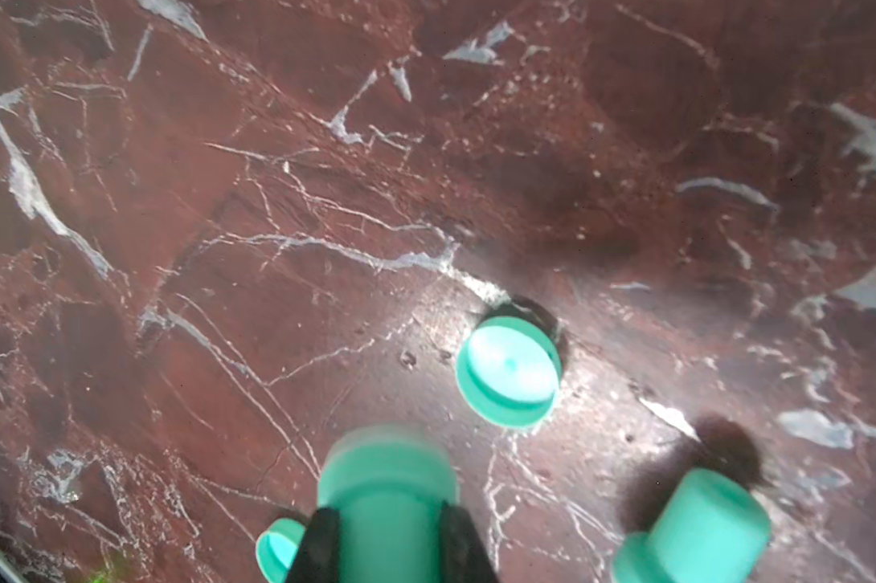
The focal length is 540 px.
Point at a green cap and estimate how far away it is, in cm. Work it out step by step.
Location: (508, 359)
Endpoints: (463, 346), (556, 397)
Apparent size = √((556 - 463)² + (397 - 346)²) = 106 px
Real size ≈ 2.6 cm
Distance = focal length · real size / apparent size = 540 · 2.6 / 106 = 13.2 cm
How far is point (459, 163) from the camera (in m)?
0.138
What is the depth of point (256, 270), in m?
0.180
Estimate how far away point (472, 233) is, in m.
0.141
